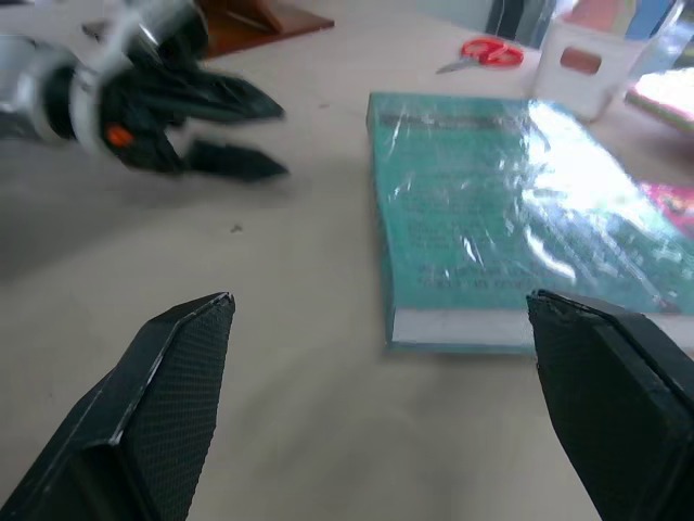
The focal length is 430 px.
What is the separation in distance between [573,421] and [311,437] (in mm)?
133

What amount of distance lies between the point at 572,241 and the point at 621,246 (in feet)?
0.088

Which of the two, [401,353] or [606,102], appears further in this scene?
[606,102]

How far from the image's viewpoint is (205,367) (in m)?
0.083

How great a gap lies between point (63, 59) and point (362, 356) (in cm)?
25.8

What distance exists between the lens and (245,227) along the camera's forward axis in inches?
11.41

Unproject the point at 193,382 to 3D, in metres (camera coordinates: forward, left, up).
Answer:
(0.077, 0.026, -0.022)

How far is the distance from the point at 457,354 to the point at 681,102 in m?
0.358

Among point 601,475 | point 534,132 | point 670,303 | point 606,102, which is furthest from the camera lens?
point 606,102

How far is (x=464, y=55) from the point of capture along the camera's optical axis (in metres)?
0.564

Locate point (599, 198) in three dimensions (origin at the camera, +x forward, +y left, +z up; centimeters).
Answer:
(25.5, -15.7, 3.8)

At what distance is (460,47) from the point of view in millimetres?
590

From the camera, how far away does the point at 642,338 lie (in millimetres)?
68

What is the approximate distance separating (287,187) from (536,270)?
18.8 cm

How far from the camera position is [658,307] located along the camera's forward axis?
0.197 m

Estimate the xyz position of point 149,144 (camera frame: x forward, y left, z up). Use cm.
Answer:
(26.6, 11.9, 7.3)

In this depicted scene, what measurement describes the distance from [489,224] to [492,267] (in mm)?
34

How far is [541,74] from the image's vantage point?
0.455 m

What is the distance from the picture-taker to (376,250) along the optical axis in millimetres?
289

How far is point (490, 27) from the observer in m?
0.811

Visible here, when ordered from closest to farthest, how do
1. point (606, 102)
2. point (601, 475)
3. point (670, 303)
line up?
point (601, 475)
point (670, 303)
point (606, 102)

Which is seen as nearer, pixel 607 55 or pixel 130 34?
pixel 130 34
